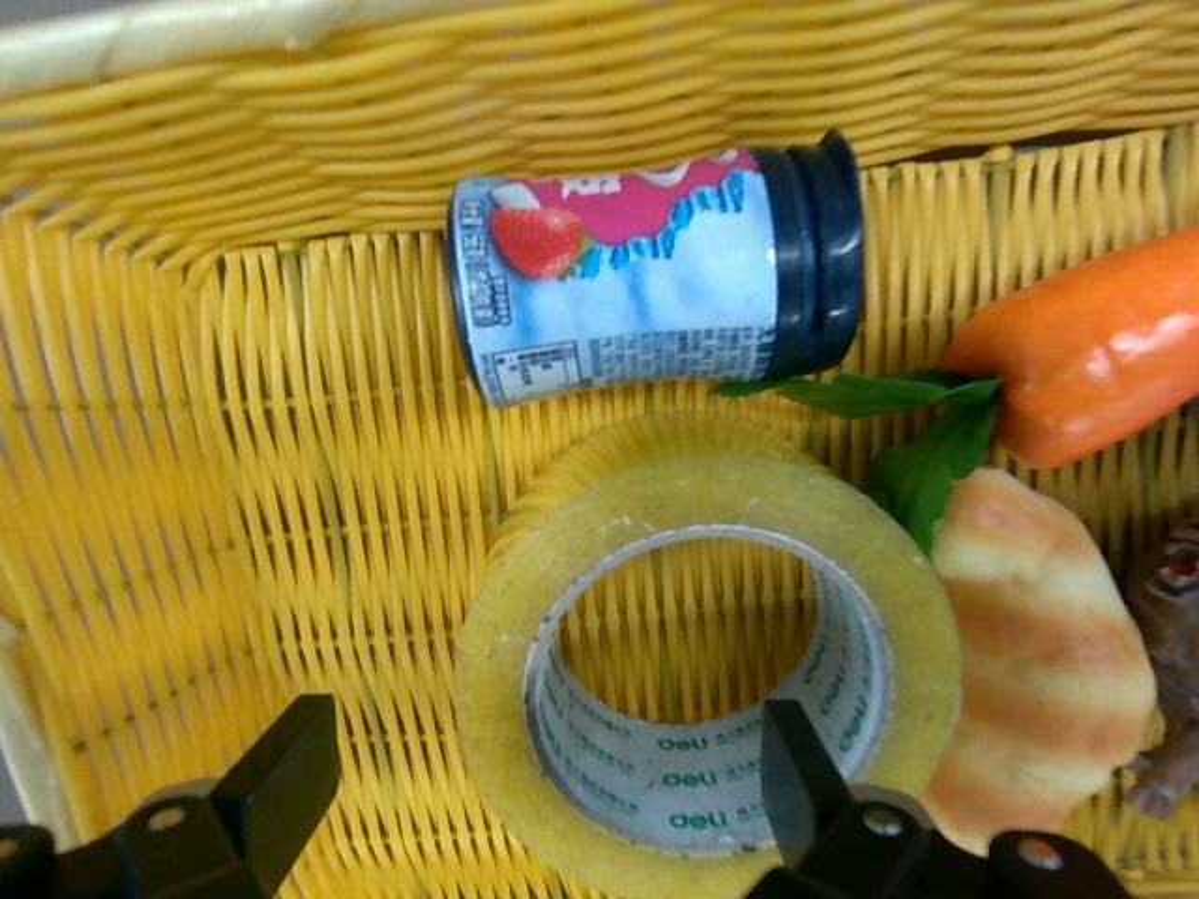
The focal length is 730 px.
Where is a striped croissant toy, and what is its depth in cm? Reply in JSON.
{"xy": [1038, 656], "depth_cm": 17.4}
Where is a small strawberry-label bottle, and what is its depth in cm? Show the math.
Position in the image: (647, 272)
Endpoints: (454, 300), (863, 247)
Apparent size = sqrt((863 - 454)**2 + (300 - 247)**2) = 412 px
True size ~ 7.8 cm
Distance from the camera = focal length * true size / apparent size = 730 * 7.8 / 412 = 13.8 cm
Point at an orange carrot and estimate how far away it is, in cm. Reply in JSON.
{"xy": [1108, 368], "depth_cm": 15.3}
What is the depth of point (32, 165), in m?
0.14
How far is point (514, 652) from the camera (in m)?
0.16
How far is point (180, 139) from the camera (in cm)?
13.6
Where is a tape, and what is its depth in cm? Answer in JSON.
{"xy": [647, 493], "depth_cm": 15.0}
